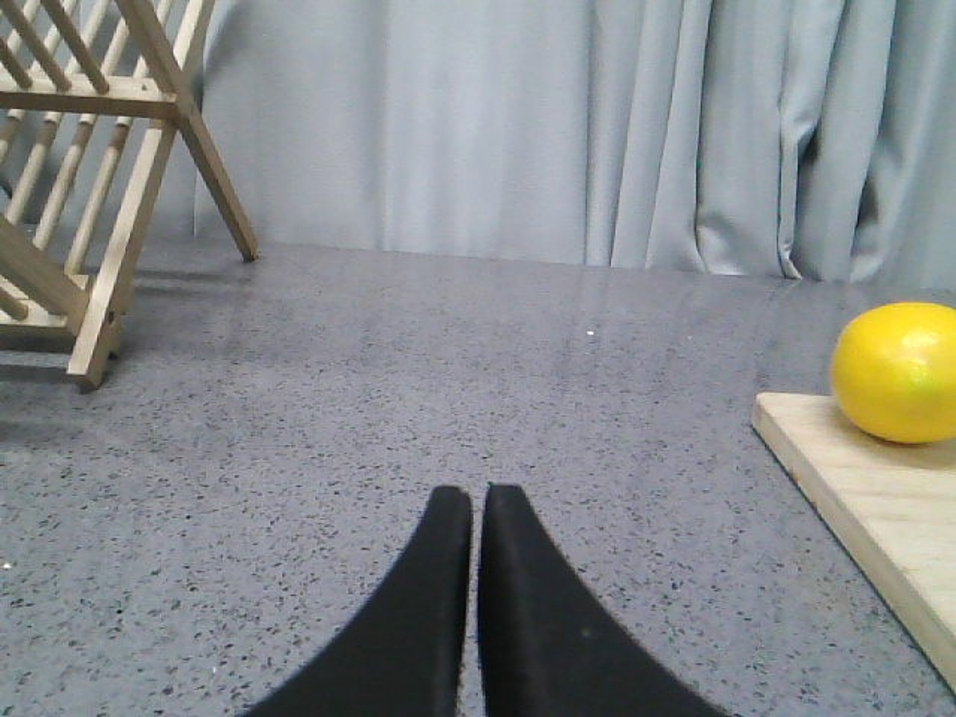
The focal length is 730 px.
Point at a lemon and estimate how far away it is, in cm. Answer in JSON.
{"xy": [894, 354], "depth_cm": 31.7}
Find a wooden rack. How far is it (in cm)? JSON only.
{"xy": [54, 78], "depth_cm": 43.1}
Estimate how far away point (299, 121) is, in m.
0.666
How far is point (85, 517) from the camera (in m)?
0.283
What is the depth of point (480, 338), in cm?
49.8
